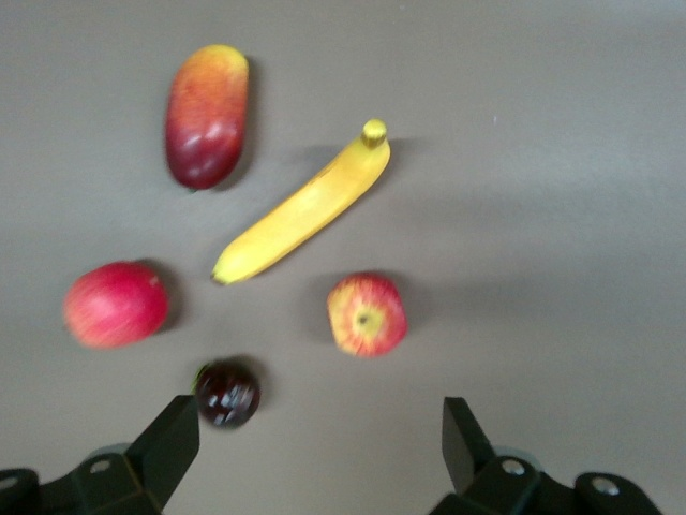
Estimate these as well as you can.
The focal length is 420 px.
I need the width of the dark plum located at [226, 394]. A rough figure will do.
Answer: 6 cm
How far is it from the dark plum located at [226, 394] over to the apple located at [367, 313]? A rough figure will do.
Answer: 15 cm
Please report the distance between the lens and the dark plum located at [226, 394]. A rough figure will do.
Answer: 37 cm
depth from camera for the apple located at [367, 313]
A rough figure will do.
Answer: 34 cm
